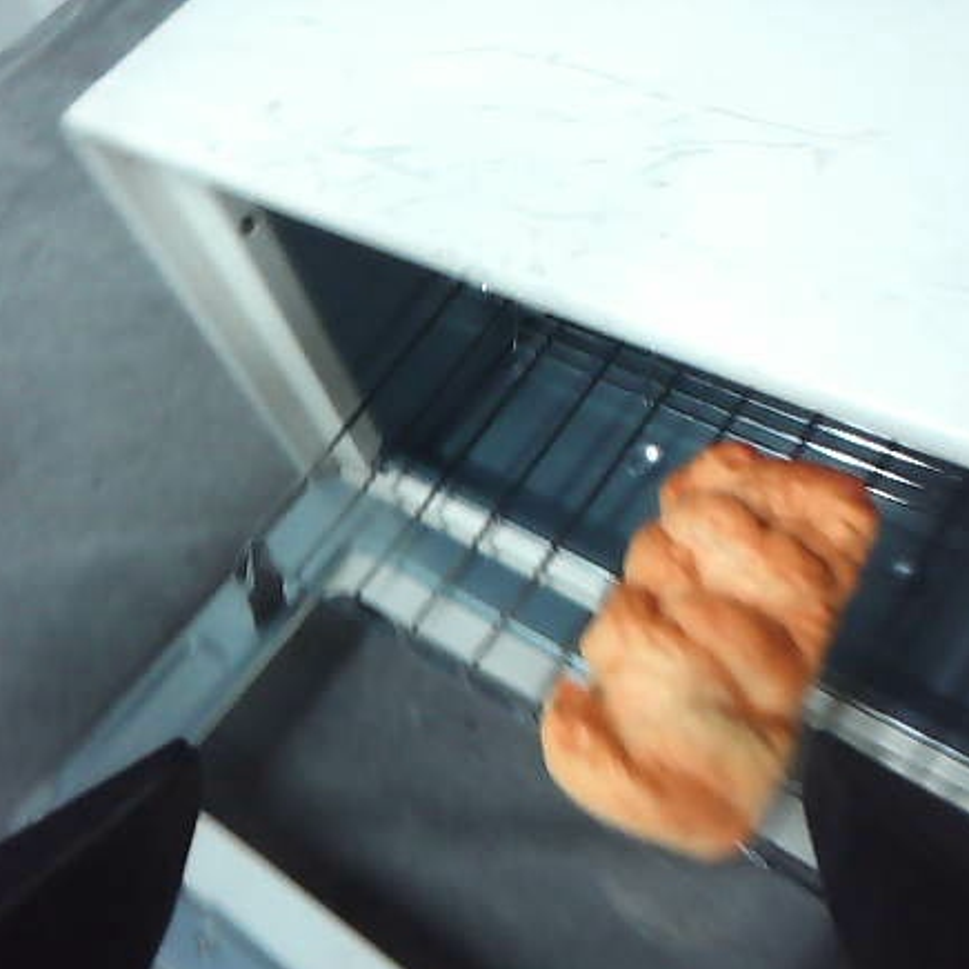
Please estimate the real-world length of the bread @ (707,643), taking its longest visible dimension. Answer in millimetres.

98mm.

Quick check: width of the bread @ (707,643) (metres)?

0.049m.

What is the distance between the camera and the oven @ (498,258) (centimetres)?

18.8cm.

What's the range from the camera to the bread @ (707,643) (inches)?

9.0in.

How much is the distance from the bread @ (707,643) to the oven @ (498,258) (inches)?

3.9in.

